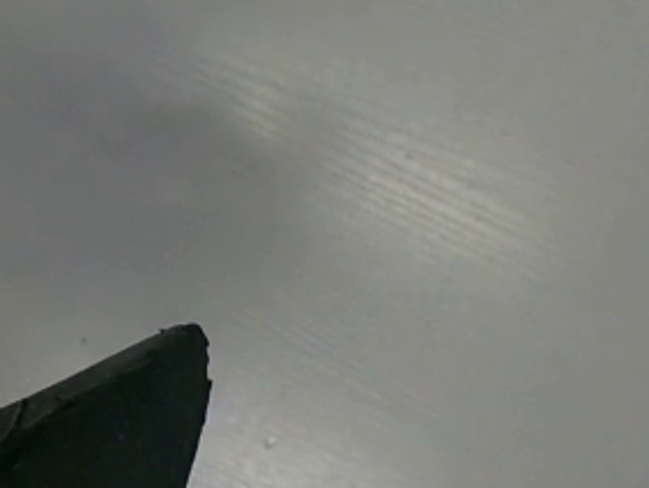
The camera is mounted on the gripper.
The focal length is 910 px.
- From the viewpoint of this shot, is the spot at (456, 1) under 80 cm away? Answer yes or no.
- Yes
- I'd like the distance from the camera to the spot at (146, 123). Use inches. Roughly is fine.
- It's about 19 in away.
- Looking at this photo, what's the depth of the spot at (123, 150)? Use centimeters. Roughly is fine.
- Maybe 47 cm.
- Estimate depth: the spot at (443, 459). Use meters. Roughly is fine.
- It's 0.40 m away.
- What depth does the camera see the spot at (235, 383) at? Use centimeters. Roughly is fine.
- 44 cm or so.
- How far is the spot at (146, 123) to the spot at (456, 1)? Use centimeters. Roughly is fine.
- Just about 17 cm.
